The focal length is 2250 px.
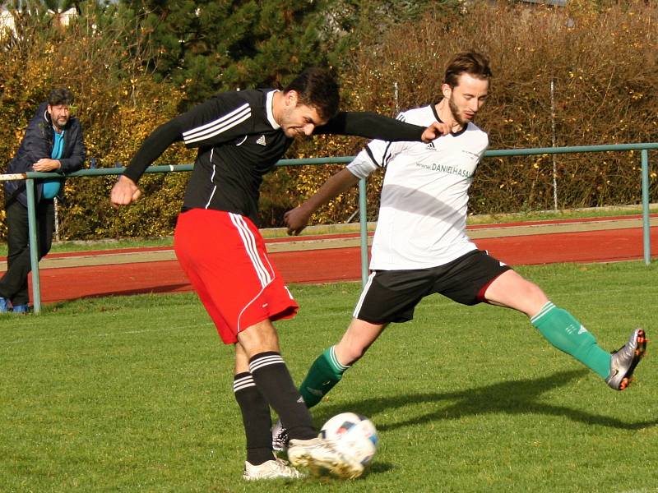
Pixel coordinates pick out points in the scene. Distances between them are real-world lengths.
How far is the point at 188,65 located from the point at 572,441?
43.1 metres

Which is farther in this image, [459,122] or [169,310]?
[169,310]

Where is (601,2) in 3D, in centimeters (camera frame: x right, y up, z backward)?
(799, 714, -6581)

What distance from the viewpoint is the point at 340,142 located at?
143ft

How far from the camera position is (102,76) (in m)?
46.5

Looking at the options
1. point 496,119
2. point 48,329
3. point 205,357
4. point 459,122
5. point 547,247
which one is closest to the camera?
point 459,122

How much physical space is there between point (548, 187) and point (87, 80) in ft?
30.9

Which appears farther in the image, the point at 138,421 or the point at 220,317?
the point at 138,421

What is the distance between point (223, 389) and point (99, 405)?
109 cm

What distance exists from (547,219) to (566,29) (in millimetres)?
8398

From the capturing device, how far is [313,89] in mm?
9398

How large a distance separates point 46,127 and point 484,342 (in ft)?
23.0

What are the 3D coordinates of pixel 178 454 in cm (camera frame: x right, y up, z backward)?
(-75, -103, -1109)

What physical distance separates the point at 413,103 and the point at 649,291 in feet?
81.0

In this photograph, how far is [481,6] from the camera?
56.0 meters

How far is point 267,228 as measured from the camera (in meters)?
46.3

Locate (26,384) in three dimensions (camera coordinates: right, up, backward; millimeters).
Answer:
(-2064, -941, -15336)

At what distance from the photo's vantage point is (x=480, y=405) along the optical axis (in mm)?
13023

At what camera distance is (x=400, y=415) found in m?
12.7

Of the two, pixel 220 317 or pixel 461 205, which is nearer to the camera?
pixel 220 317

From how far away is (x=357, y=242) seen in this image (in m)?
39.1

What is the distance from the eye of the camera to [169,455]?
36.3ft

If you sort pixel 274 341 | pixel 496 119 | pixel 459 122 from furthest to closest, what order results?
pixel 496 119, pixel 459 122, pixel 274 341
